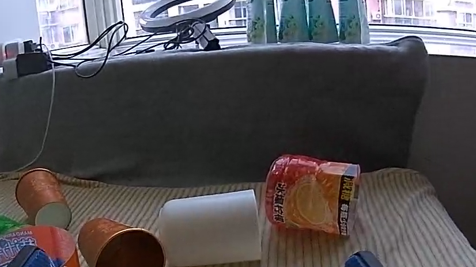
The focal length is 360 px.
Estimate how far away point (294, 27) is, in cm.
63.8
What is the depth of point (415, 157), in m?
0.492
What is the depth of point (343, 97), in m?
0.489
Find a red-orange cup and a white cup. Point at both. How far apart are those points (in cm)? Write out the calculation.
Red-orange cup: pixel (313, 203), depth ~ 33.9 cm
White cup: pixel (211, 228), depth ~ 31.8 cm
Offset across the image ~ 10.4 cm
Depth offset = 33.9 - 31.8 = 2.1 cm
Distance = sqrt(offset across the image**2 + depth offset**2) = sqrt(10.4**2 + 2.1**2) = 10.6 cm
